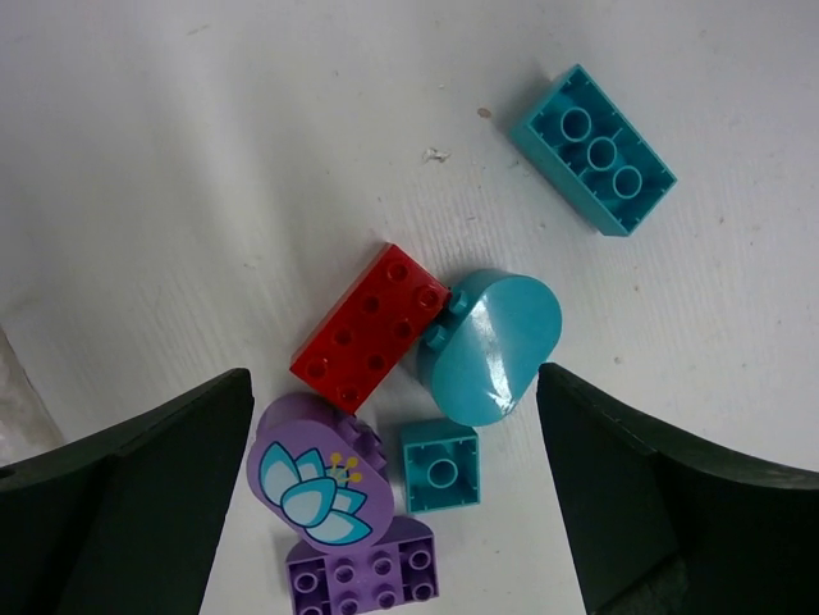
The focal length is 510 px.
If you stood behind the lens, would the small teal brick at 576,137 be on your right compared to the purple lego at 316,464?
yes

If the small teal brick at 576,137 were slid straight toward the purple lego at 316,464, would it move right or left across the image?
left

